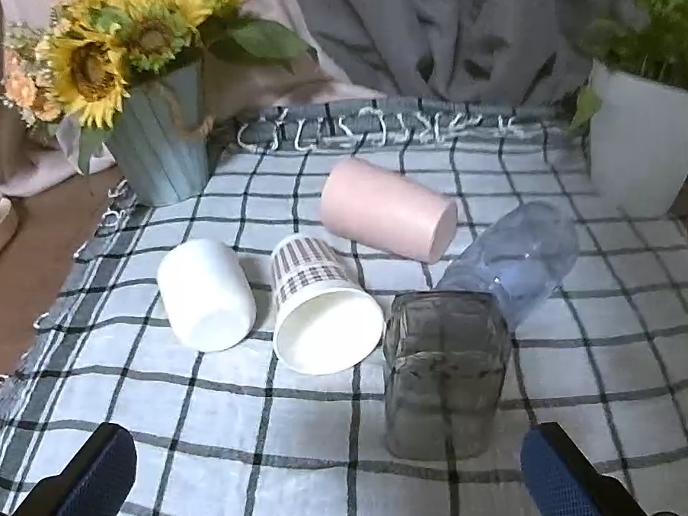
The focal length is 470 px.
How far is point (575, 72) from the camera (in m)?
0.524
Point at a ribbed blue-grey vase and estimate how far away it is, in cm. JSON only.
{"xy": [162, 162], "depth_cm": 50.1}
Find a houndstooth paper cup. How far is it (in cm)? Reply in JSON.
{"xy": [327, 324], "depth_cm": 31.8}
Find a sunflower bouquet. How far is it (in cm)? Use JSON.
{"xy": [115, 39], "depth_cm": 33.5}
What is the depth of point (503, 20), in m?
0.447
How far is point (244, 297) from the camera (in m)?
0.335
